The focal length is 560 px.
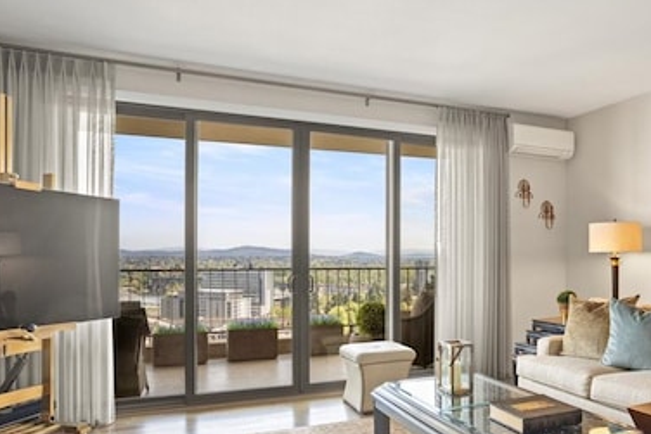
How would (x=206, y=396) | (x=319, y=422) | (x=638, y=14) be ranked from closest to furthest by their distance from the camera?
(x=638, y=14), (x=319, y=422), (x=206, y=396)

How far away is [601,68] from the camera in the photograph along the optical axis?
3.91m

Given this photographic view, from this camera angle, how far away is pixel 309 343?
4688mm

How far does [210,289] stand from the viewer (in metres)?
4.61

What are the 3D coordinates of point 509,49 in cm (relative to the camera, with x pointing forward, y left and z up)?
(367, -123, 111)

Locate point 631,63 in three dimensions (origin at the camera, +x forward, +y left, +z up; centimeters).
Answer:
(378, -216, 109)

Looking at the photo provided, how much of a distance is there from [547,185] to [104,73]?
3.83m

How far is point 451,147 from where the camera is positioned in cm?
485

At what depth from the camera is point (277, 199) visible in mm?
4754

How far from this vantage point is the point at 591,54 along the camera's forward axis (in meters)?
3.68

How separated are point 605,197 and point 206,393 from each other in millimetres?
3803

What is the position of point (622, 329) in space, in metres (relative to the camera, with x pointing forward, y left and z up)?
(3.34, -1.93, -0.73)

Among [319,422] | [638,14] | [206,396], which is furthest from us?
[206,396]

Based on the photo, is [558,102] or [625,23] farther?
[558,102]

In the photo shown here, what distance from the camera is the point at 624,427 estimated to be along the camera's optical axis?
2.10 m

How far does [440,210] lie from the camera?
4.80m

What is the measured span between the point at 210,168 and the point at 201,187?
0.56ft

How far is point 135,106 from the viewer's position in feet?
14.7

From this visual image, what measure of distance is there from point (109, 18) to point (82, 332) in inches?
77.9

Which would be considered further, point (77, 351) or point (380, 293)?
point (380, 293)

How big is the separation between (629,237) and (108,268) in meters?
3.76

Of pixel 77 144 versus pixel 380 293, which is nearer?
pixel 77 144

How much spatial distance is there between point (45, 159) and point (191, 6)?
148 cm
